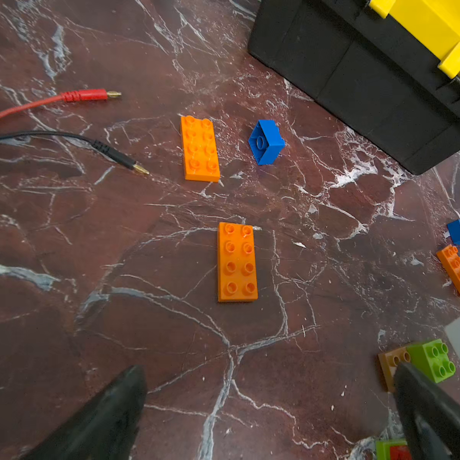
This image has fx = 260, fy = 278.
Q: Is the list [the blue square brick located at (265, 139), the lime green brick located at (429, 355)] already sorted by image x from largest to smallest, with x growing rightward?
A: no
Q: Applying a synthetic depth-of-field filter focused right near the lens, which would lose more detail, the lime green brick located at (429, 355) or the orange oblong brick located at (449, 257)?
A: the orange oblong brick
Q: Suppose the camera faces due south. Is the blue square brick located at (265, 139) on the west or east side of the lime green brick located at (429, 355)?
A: east
